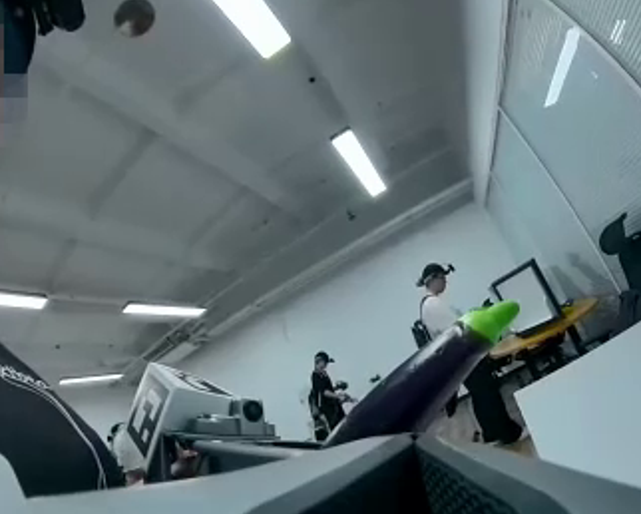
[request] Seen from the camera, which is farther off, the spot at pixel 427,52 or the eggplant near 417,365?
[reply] spot at pixel 427,52
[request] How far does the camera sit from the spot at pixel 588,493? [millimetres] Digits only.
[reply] 38
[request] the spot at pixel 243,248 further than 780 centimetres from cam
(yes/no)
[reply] No.
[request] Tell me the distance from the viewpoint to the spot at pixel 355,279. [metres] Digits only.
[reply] 4.897
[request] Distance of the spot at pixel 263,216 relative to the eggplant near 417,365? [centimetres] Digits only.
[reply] 473.6
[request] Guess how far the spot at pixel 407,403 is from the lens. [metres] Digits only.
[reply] 0.132
